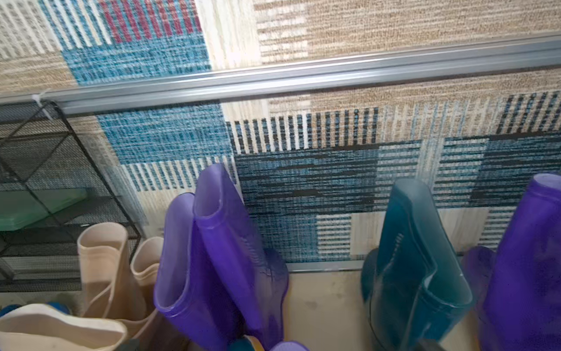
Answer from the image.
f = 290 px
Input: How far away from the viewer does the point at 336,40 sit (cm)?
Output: 41.7 centimeters
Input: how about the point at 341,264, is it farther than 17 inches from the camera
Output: Yep
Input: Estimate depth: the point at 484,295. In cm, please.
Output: 43.3 centimeters
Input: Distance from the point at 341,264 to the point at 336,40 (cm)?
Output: 41.9 centimeters
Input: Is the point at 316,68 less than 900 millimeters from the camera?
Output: Yep
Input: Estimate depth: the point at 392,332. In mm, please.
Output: 353 millimeters
